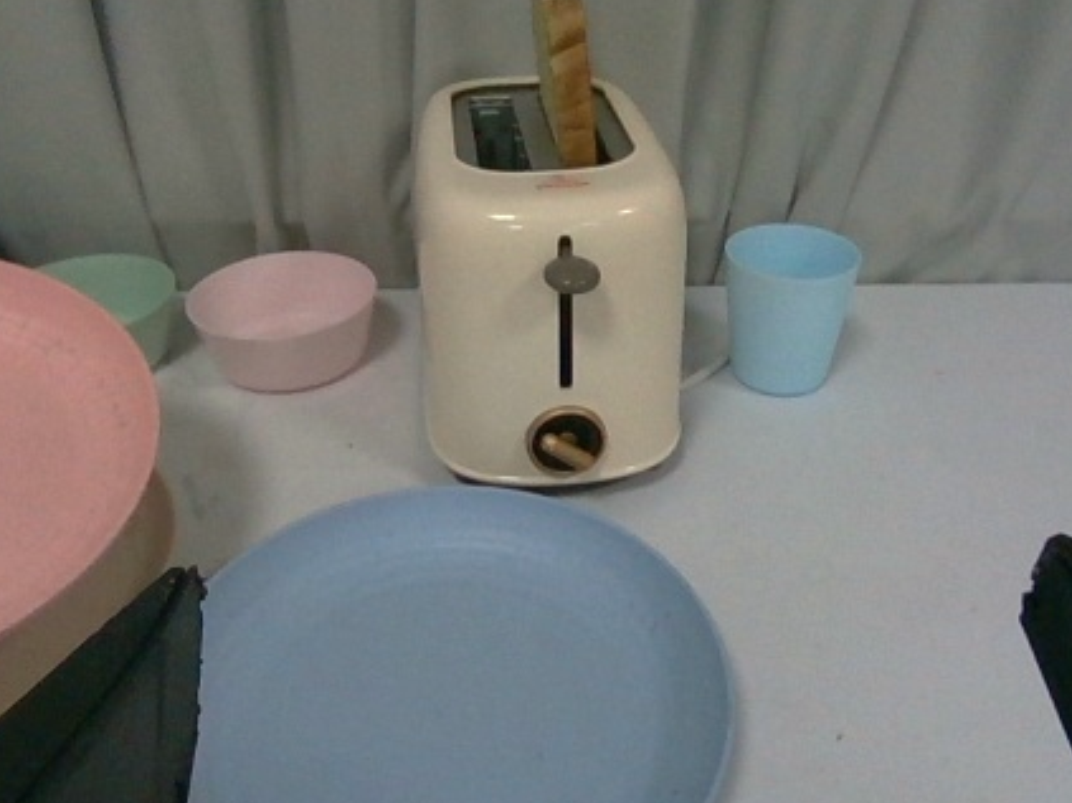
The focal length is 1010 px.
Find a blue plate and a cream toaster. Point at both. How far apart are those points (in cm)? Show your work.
Blue plate: pixel (467, 695), depth: about 40.5 cm
Cream toaster: pixel (551, 269), depth: about 44.2 cm
Gap across the image: about 17.8 cm
Depth gap = 44.2 - 40.5 = 3.7 cm
Straight-line distance = sqrt(gap across the image^2 + depth gap^2) = sqrt(17.8^2 + 3.7^2) = 18.2 cm
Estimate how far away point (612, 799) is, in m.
0.362
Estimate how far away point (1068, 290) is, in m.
0.700
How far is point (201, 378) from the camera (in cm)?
63.1
